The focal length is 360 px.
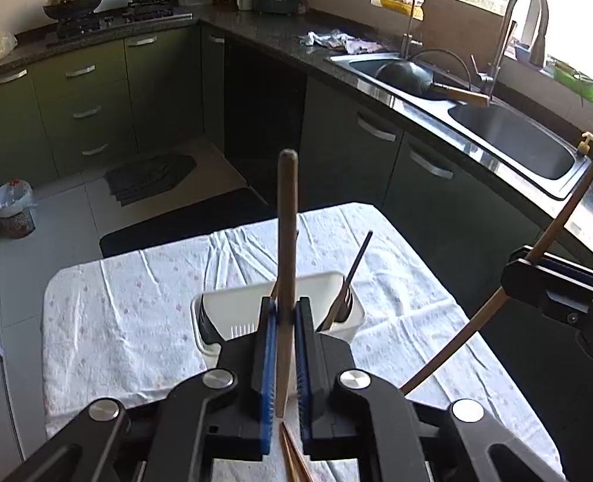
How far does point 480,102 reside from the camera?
861mm

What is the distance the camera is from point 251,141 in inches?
61.09

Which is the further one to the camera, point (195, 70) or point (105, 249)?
point (195, 70)

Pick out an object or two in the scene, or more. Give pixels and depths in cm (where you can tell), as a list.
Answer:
- white flowered cloth (122, 324): 44.3 cm
- wooden chopstick (288, 247)
- white utensil holder (243, 308): 31.2 cm
- bin (13, 209): 131.6 cm
- sink (510, 129): 96.1 cm

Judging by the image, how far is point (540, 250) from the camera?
0.137 metres

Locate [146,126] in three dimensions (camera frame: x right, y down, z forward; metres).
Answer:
(-0.805, -0.609, 1.768)

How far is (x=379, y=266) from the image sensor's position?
566mm

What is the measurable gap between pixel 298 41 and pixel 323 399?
4.515ft

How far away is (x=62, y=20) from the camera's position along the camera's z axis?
4.263 feet

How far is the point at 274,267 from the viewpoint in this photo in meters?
0.546

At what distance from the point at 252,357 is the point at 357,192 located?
102.5 cm

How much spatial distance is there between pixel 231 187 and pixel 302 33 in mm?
839

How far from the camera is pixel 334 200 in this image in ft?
3.933

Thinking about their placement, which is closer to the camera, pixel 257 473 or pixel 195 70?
pixel 257 473

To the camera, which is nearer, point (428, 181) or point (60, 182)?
point (428, 181)

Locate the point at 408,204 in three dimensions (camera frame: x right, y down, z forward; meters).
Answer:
(0.294, -0.094, 0.917)

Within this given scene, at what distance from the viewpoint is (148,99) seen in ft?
5.450

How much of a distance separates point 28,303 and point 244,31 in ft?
4.740
